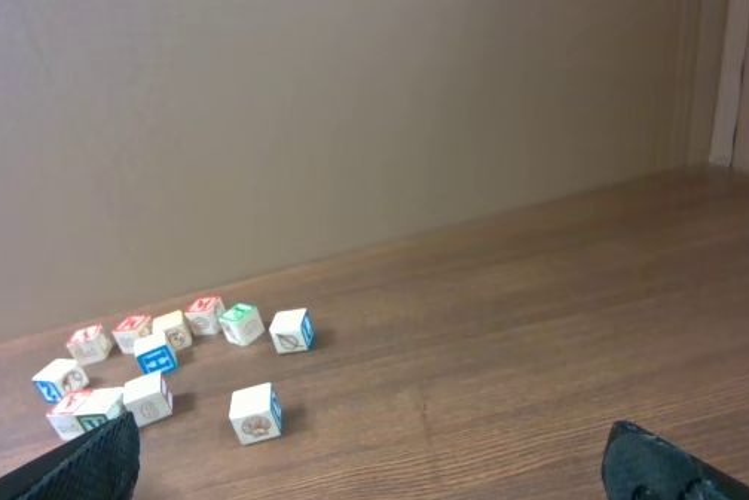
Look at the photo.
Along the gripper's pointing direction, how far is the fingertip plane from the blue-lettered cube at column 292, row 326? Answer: 0.309 m.
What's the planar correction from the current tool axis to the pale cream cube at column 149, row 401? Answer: Left: 0.185 m; down: 0.194 m.
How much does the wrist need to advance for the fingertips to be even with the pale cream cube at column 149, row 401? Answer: 0.241 m.
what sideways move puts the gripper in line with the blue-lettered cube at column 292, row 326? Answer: Left: 0.075 m.
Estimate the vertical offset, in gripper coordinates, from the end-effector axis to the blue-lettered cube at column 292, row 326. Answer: Down: 0.164 m.
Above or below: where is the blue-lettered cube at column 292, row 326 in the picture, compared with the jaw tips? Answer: Above.
